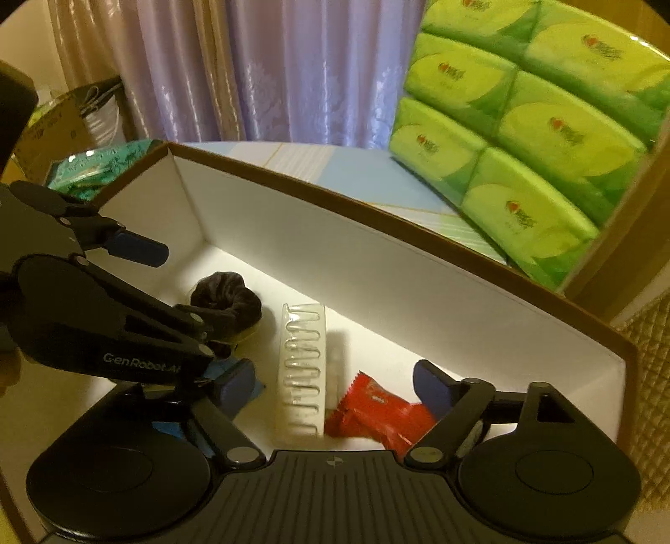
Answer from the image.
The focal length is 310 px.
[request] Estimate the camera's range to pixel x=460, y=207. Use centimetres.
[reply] 29.4 centimetres
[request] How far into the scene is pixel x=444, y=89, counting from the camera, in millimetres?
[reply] 252 millimetres
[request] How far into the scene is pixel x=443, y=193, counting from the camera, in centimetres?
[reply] 30.8 centimetres
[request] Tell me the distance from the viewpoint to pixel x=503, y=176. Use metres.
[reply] 0.235 metres
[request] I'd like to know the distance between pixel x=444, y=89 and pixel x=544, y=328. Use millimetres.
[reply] 252 millimetres
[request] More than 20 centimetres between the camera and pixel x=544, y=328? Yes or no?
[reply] no
